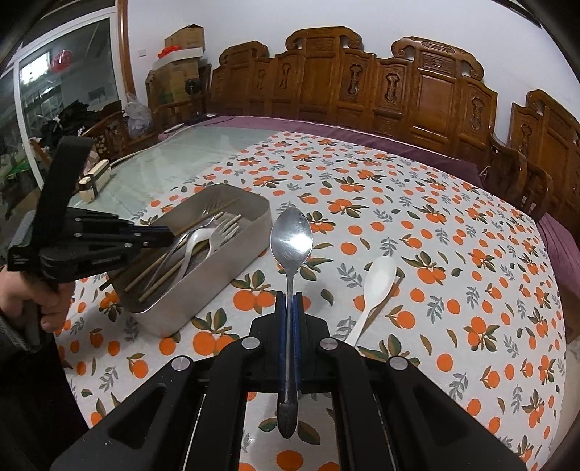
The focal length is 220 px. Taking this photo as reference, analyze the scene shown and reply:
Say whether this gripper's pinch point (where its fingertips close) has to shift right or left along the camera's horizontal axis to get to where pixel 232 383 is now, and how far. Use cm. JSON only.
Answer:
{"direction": "left", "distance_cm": 1.8}

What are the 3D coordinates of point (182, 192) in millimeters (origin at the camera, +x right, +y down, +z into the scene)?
(-218, -107, 415)

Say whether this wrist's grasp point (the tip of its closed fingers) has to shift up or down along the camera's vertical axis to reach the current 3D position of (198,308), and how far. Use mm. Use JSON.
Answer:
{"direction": "down", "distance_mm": 32}

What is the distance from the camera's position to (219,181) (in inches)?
17.21

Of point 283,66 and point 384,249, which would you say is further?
point 283,66

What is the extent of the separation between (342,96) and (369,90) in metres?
0.17

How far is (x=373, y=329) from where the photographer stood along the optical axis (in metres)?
0.20

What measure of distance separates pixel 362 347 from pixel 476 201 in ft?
1.47

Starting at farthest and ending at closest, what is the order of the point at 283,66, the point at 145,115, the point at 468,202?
the point at 145,115 → the point at 283,66 → the point at 468,202

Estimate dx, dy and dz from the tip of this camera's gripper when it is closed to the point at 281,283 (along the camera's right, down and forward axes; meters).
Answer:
(-0.009, 0.007, 0.120)

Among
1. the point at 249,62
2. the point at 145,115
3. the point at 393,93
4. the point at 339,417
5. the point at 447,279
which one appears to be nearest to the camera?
the point at 339,417

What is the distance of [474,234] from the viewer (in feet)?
0.96

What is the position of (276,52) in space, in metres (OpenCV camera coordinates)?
(-0.085, -1.347, 1.135)

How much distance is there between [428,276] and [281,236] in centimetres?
20.7

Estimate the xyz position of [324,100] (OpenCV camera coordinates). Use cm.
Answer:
(21.4, -86.3, 112.6)

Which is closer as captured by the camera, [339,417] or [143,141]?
[339,417]

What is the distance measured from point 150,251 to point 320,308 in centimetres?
23.1

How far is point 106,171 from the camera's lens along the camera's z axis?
529mm

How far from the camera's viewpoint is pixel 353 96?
1023mm

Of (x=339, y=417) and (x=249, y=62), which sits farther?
(x=249, y=62)

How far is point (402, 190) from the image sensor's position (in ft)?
1.28

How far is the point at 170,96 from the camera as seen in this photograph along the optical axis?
1383mm

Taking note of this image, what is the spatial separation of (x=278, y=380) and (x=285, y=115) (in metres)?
1.54

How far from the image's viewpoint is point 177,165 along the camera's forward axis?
55.1 centimetres

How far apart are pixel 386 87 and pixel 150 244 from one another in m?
1.28

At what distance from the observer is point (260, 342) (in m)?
0.08

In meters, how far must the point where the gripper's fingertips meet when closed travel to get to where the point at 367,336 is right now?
0.11
